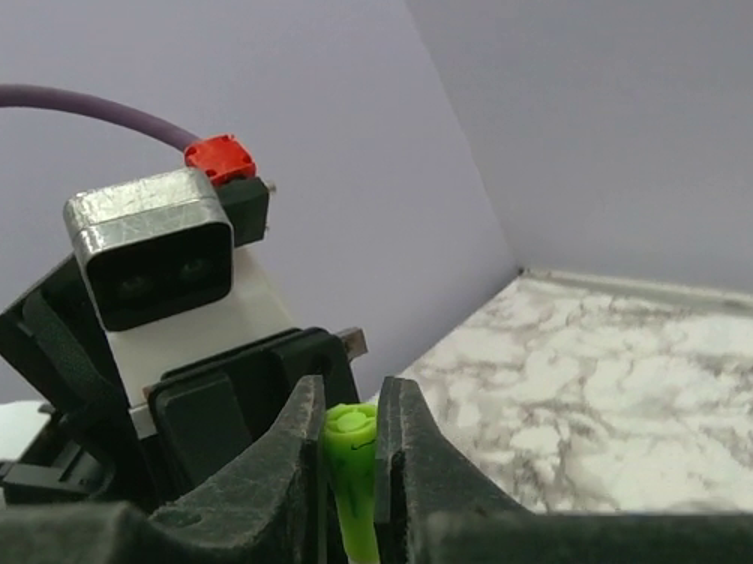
Please say distance from gripper finger tip until the green-ended pen at (348, 437). Use cm.
2.4 cm.
